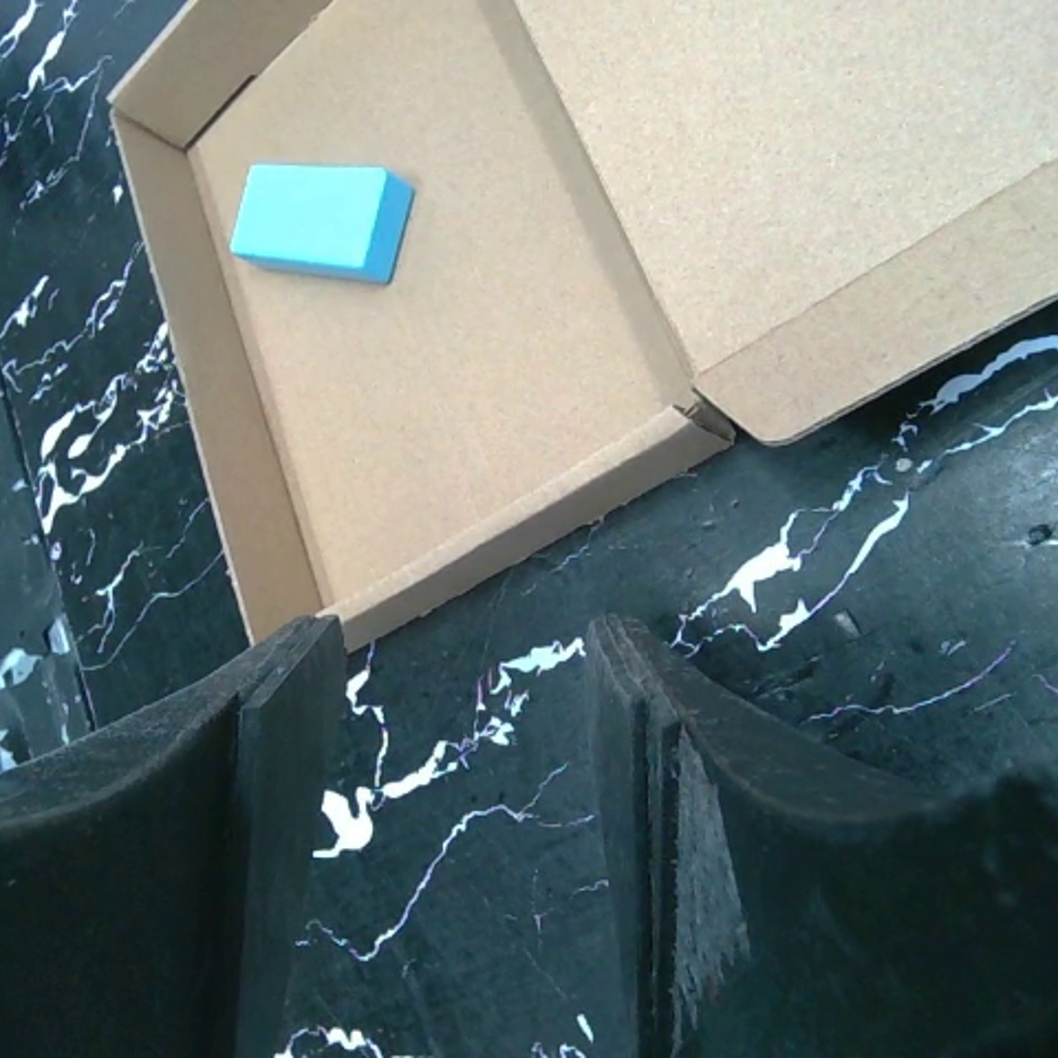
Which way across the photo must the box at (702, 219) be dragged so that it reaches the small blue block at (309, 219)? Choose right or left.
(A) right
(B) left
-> B
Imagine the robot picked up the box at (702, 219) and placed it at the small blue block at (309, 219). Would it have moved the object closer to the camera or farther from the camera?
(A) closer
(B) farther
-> B
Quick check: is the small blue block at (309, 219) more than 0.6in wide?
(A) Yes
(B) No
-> A
